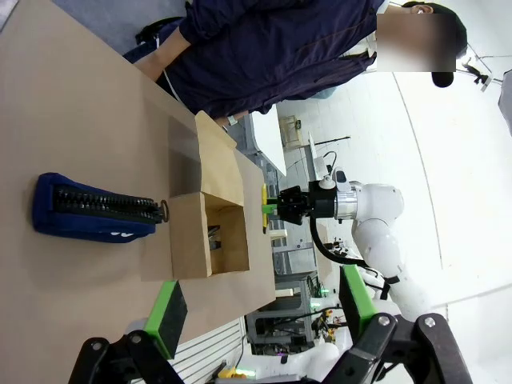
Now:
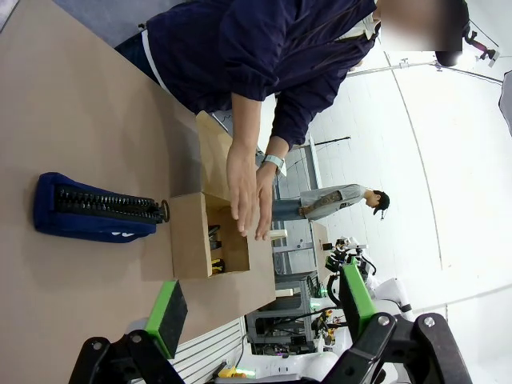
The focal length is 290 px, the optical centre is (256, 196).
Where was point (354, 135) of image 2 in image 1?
[354, 135]
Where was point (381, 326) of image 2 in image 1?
on the gripper
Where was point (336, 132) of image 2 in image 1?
[336, 132]
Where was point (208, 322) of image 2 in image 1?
[208, 322]
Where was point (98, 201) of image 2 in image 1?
[97, 201]
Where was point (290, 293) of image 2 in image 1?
[290, 293]
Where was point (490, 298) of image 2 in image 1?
[490, 298]
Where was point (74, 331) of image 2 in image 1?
[74, 332]
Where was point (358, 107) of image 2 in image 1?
[358, 107]
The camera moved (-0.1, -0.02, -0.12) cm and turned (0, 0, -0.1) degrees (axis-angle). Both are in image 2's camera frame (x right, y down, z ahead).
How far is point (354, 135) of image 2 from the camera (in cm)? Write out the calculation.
Match in image 1: (354, 135)
Lens distortion: too large to triangulate
Estimated depth ≈ 439.4 cm
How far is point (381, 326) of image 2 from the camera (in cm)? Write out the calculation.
Match in image 1: it moves with the camera, so can't triangulate
Estimated depth ≈ 9.4 cm
